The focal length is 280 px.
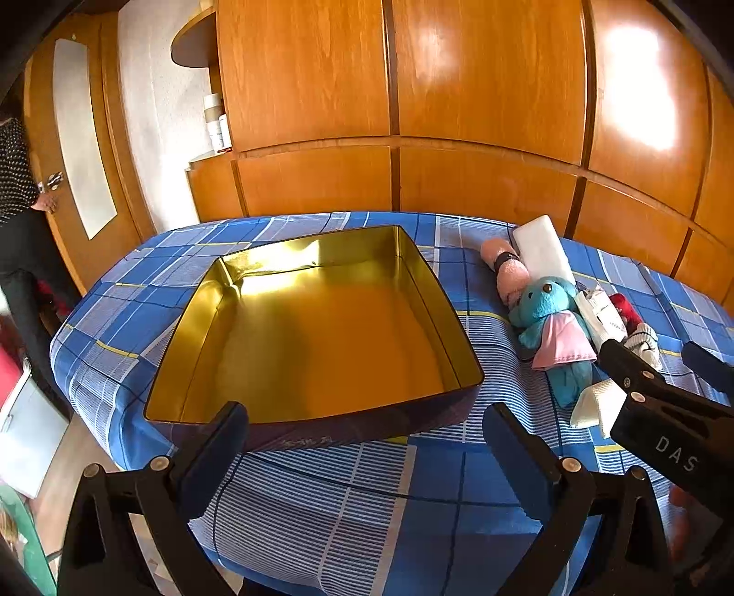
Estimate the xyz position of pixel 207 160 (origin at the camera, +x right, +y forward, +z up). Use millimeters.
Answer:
(-415, 568, 419)

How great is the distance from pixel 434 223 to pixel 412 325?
0.260m

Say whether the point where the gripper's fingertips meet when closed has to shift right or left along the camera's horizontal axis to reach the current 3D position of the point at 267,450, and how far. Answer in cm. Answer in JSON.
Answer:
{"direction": "left", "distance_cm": 7.7}

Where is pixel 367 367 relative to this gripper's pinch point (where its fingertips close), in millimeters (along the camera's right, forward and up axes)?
(2, 130, -9)

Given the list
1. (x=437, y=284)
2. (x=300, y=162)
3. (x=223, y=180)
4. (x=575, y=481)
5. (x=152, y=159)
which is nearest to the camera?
(x=575, y=481)

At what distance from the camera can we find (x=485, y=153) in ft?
1.356

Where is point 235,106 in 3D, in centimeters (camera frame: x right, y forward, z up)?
(-28.3, 43.6, 46.7)

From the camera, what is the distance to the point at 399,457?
0.624 ft

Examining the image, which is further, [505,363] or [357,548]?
[505,363]

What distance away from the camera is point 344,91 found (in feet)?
1.283

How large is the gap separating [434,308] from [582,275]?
0.302 m

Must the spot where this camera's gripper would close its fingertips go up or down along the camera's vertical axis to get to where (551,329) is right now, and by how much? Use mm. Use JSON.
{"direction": "up", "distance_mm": 26}

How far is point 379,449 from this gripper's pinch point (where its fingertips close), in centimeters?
9.2

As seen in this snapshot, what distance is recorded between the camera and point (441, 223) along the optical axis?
0.469 metres

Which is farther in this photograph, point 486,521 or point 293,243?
point 293,243

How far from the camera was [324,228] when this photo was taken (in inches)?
19.34

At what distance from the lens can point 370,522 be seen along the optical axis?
0.153 meters

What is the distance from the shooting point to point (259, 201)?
0.597m

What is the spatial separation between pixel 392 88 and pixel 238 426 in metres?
0.536

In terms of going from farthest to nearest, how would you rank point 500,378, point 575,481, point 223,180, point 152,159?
point 152,159, point 223,180, point 500,378, point 575,481

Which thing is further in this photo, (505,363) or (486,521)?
(505,363)

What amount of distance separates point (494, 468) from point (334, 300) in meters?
0.250

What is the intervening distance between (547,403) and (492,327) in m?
0.101

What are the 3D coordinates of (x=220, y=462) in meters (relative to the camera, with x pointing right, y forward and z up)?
(-0.049, 0.078, -0.048)

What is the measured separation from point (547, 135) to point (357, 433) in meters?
0.551

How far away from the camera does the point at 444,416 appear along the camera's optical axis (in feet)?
0.625

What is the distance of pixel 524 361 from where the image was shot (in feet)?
0.821
